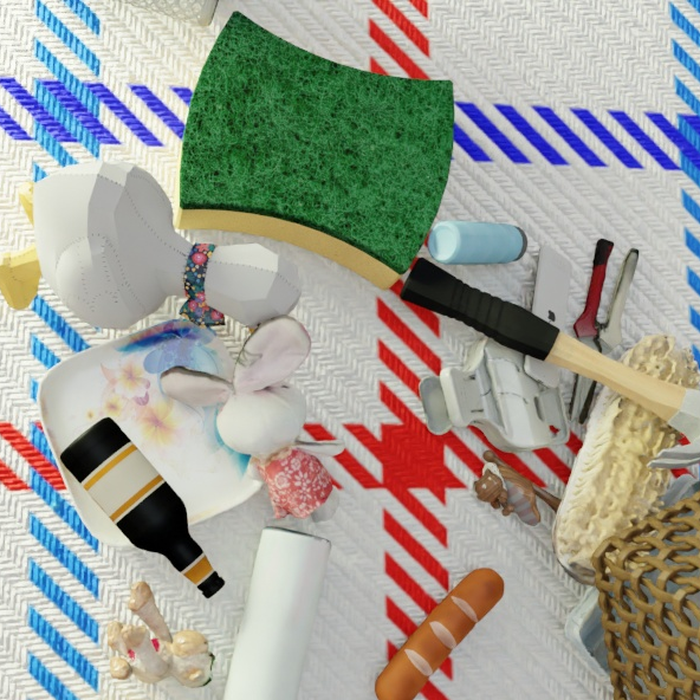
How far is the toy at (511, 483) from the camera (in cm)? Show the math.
Edge pixels: (482, 456), (557, 508)
True span across the view ≈ 8.9 cm
Span in the image = √((557 - 482)² + (508 - 456)²) = 91 px
Focal length ≈ 1080 px
Depth = focal length × true span / span in the image = 1080 × 8.9 / 91 = 105.6 cm
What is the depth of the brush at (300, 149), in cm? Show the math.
Edge pixels: (189, 109), (444, 192)
True span across the view ≈ 25.7 cm
Span in the image = √((444 - 189)² + (192 - 109)²) = 268 px
Depth = focal length × true span / span in the image = 1080 × 25.7 / 268 = 103.6 cm
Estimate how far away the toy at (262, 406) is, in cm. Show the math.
Edge pixels: (246, 340), (330, 514)
True span across the view ≈ 17.2 cm
Span in the image = √((330 - 246)² + (514 - 340)²) = 193 px
Depth = focal length × true span / span in the image = 1080 × 17.2 / 193 = 96.2 cm
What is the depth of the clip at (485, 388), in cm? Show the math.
Edge pixels: (420, 396), (562, 396)
True span across the view ≈ 13.7 cm
Span in the image = 562 - 420 = 142 px
Depth = focal length × true span / span in the image = 1080 × 13.7 / 142 = 104.2 cm
